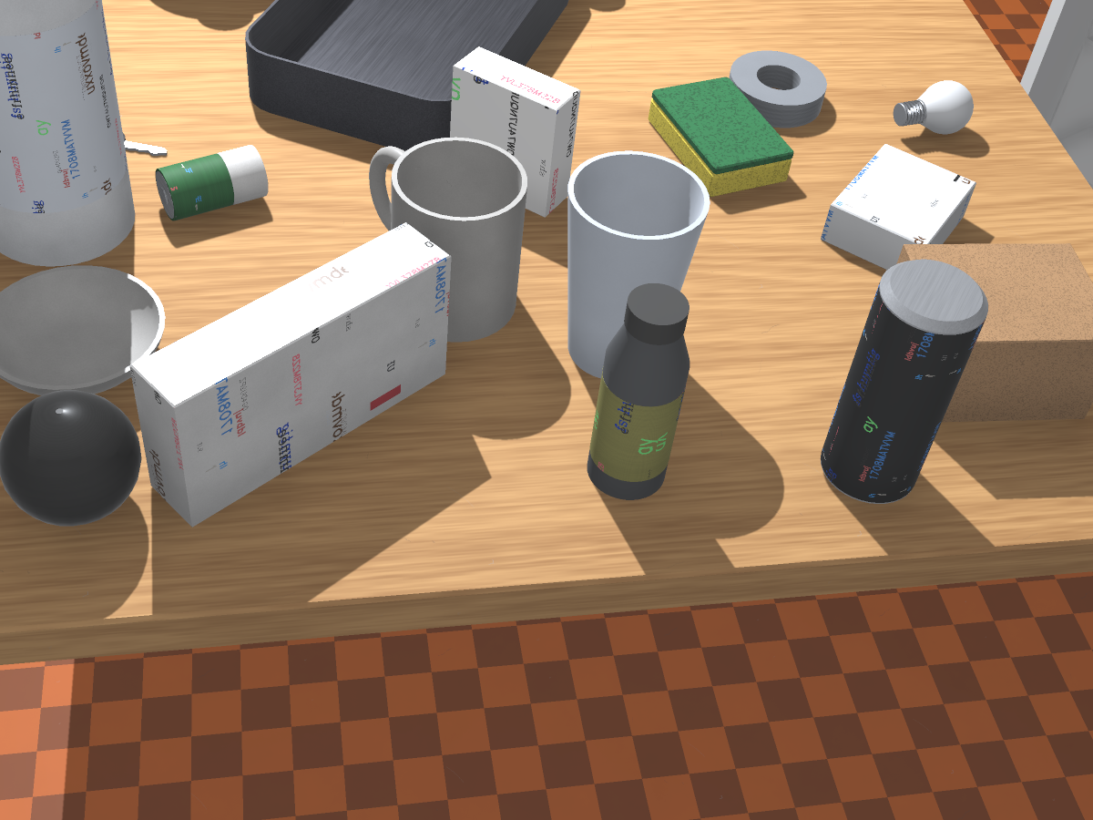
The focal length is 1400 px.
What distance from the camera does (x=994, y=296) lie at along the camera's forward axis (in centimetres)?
78.6

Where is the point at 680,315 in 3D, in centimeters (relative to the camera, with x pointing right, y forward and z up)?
(6.4, 66.6, 4.5)

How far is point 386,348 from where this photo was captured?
2.420 feet

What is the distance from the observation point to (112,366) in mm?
772

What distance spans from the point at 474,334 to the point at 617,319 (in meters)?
0.10

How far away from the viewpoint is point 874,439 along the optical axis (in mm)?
719

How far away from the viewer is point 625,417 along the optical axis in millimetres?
700

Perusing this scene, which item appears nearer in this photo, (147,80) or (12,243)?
(12,243)

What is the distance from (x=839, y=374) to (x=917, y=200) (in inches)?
5.97

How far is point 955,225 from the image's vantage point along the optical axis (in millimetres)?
930

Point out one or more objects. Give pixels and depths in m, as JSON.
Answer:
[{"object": "bowl", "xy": [76, 329], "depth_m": 0.789}, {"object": "mug", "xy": [467, 240], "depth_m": 0.761}]

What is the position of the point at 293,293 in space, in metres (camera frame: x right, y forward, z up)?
(-0.127, 0.701, 0.058)

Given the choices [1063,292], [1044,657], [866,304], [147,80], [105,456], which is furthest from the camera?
[1044,657]

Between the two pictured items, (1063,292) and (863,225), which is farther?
(863,225)

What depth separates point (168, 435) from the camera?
664mm

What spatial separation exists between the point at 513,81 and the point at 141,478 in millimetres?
331

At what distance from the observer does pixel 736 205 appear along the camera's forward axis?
0.93 metres

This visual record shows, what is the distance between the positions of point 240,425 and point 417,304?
115 millimetres
